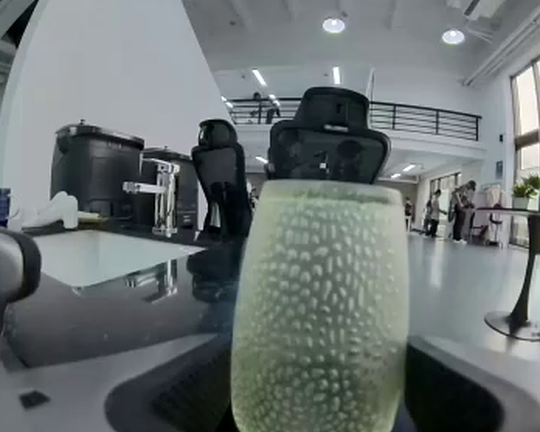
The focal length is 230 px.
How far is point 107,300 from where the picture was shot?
0.685ft

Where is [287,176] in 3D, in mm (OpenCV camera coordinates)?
(75, -171, 1000)

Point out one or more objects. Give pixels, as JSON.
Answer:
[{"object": "cup", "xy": [318, 325]}]

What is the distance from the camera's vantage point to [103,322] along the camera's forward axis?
0.169 m

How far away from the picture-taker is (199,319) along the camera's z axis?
0.190 m

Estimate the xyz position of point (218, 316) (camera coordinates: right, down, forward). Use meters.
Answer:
(-0.047, 0.087, 0.198)

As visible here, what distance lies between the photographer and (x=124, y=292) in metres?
0.231

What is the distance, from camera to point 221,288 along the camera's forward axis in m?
0.261

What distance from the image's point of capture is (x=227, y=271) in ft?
1.066

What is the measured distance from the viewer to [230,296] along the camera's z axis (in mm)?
243

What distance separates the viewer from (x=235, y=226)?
1.412 m
